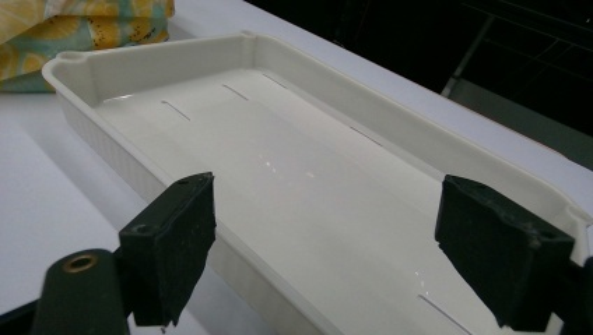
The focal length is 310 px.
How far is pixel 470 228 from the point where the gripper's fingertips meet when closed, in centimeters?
5.0

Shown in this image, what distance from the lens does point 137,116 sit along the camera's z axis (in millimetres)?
230

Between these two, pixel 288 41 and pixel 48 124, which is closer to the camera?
pixel 48 124

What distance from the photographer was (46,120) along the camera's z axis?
8.15 inches

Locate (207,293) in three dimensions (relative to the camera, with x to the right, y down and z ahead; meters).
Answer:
(-0.042, 0.060, 0.144)

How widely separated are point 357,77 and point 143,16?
255 mm

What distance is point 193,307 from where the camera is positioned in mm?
138

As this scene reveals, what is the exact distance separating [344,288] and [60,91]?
193mm

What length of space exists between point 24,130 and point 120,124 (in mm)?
55

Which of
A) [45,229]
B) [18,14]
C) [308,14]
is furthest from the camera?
[308,14]

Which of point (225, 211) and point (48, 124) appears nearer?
point (225, 211)

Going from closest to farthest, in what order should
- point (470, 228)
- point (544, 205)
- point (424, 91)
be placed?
point (470, 228)
point (544, 205)
point (424, 91)

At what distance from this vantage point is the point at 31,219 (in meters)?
0.153

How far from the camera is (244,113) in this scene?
0.266 meters

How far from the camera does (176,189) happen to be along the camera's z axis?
8.4 cm

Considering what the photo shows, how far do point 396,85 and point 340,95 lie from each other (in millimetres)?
146

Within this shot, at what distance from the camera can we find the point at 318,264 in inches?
6.71

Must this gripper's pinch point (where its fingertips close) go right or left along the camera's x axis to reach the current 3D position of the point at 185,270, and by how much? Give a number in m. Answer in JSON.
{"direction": "left", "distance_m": 0.036}

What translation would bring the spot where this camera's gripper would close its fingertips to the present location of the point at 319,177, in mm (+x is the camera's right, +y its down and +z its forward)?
(9, 1, 113)

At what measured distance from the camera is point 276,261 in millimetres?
166

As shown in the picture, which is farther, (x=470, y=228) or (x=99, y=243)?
(x=99, y=243)

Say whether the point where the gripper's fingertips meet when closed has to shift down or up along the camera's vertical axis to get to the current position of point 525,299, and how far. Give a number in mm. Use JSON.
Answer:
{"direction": "down", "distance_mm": 22}

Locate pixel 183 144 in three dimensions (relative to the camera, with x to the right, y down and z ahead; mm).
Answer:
(-81, -16, 219)

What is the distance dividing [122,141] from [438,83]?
169.7cm

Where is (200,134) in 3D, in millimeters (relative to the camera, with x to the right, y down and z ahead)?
(-73, -25, 232)

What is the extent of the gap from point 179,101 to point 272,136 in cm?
8.5

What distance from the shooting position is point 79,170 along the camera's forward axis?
181 mm
